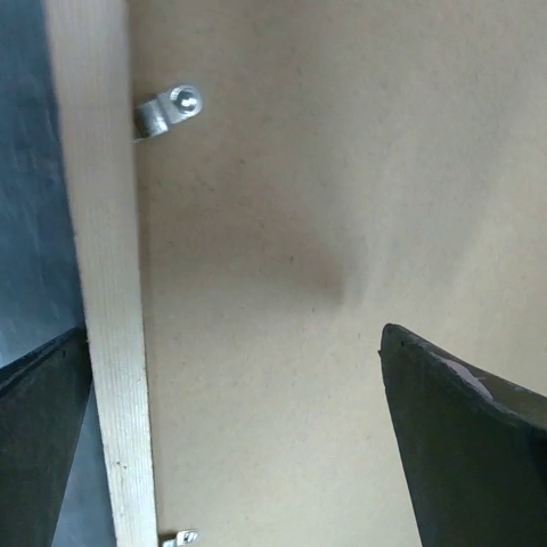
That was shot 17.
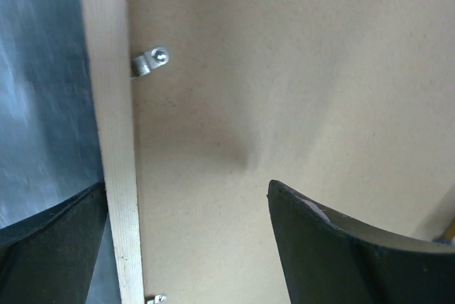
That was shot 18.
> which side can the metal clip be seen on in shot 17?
Left
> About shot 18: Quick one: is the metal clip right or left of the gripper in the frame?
Left
